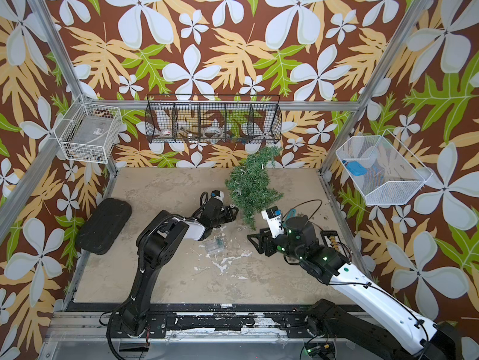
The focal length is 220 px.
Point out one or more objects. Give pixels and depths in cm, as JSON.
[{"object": "blue object in basket", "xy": [357, 169], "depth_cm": 86.7}, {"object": "black oval pad", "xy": [99, 231], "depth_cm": 91.8}, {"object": "black wire basket", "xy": [174, 117], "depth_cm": 98.1}, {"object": "black base rail", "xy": [125, 322], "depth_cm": 65.6}, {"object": "clear battery box", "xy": [218, 245], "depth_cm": 94.3}]
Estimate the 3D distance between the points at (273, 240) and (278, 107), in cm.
56.6
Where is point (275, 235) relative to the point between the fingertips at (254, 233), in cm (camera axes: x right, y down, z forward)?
4.7, -1.0, -9.2
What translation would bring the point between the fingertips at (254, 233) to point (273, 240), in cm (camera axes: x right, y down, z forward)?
3.9, 0.4, -9.7
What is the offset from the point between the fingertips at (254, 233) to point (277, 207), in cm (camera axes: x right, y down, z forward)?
5.4, -9.6, -9.0
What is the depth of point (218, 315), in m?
0.788
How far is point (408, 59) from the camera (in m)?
0.749
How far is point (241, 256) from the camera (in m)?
0.919
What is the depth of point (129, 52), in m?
0.804
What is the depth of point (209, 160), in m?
1.238
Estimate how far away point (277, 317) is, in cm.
78.1
